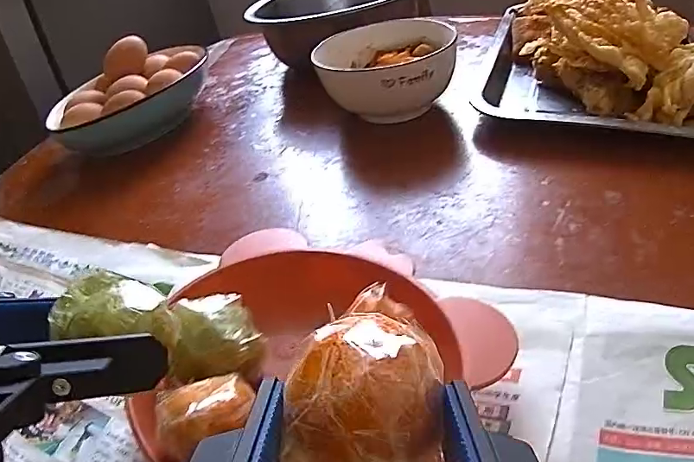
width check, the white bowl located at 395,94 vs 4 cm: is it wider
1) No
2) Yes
2
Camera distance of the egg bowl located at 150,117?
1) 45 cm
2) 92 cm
1
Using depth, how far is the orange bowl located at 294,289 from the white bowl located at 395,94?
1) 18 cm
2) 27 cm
1
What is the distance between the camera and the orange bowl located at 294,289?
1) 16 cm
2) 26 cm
2
